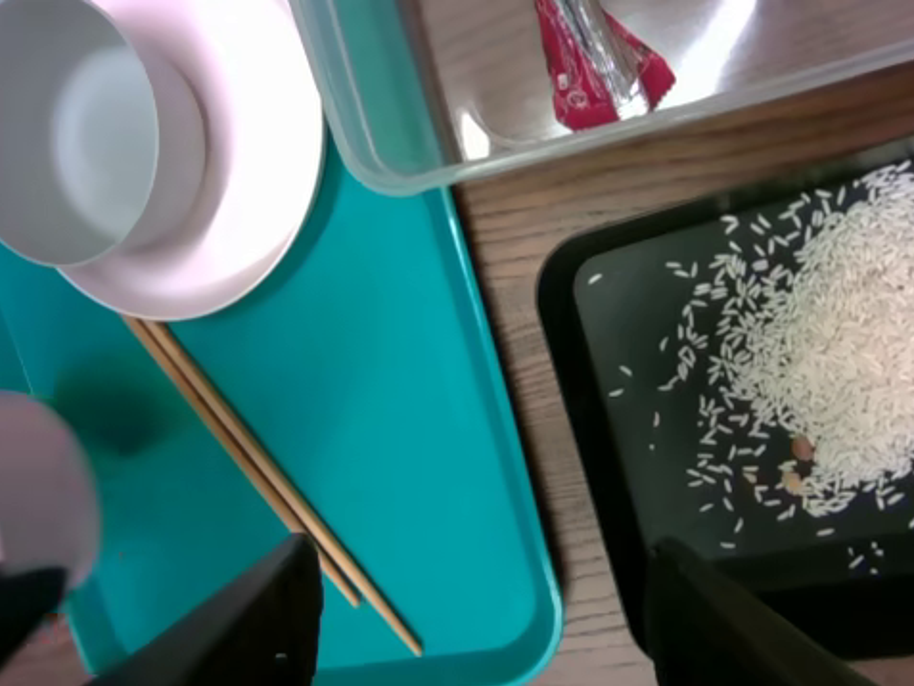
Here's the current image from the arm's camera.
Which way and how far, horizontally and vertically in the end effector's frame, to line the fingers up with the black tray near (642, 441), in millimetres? The alignment correction needed for the black tray near (642, 441) in the gripper frame is 72 mm right and 87 mm down.
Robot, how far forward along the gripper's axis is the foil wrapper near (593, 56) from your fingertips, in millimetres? The forward distance from the fingertips along the gripper's axis to the foil wrapper near (593, 56) is 187 mm.
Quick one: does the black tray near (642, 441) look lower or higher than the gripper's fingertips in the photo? The black tray near (642, 441) is higher in the photo.
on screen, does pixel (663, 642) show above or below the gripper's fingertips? Pixel (663, 642) appears below the gripper's fingertips in the picture.
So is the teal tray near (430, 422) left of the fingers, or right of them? For alignment with the teal tray near (430, 422), the direction of travel is left.
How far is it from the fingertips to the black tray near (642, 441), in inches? The Euclidean distance from the gripper fingertips to the black tray near (642, 441) is 7.9 in.
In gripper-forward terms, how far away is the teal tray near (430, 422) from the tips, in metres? Projected onto the approach axis, the distance from the fingertips to the teal tray near (430, 422) comes to 0.191 m.
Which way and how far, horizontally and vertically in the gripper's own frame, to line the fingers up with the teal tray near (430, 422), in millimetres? The sideways and vertical offset from the gripper's axis to the teal tray near (430, 422) is 26 mm left and 92 mm down.
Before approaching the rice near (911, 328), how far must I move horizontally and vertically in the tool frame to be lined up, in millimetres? To center the rice near (911, 328) on the tool axis, the gripper moves 168 mm right and 25 mm down.
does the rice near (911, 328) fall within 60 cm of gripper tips yes
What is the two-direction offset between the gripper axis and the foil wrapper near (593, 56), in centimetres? Aligning the claw with the foil wrapper near (593, 56) in the gripper's frame takes 4.1 cm right and 7.2 cm up.
